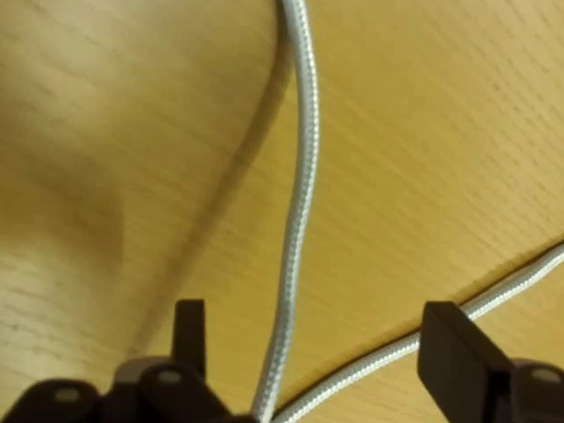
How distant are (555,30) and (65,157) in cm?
19.8

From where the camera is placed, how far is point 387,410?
11.25 inches

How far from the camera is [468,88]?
0.827 feet

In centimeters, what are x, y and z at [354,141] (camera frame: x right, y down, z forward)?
(2.4, -2.4, 22.7)

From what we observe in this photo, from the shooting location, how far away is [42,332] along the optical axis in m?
0.18

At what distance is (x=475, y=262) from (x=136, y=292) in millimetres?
157

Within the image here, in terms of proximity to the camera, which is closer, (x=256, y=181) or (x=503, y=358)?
(x=503, y=358)

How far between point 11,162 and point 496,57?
180 mm

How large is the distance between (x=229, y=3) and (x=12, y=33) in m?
0.06

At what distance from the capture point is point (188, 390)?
0.381ft

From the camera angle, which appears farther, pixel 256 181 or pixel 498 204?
pixel 498 204

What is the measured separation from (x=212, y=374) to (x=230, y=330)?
17 mm

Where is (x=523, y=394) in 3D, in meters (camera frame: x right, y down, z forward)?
(0.043, 0.033, 0.123)

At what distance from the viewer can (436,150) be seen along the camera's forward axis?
9.95 inches

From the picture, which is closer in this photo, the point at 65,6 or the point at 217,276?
the point at 65,6

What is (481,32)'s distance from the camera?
0.25 metres

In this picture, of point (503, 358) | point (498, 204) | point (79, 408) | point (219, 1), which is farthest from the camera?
point (498, 204)

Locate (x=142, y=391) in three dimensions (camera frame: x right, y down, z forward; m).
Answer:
(-0.026, 0.033, 0.116)

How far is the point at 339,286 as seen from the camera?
24.5cm

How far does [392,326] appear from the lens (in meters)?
0.27

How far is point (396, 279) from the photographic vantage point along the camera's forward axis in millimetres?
263

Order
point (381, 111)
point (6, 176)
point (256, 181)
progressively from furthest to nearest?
1. point (381, 111)
2. point (256, 181)
3. point (6, 176)

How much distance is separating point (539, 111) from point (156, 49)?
6.77 inches
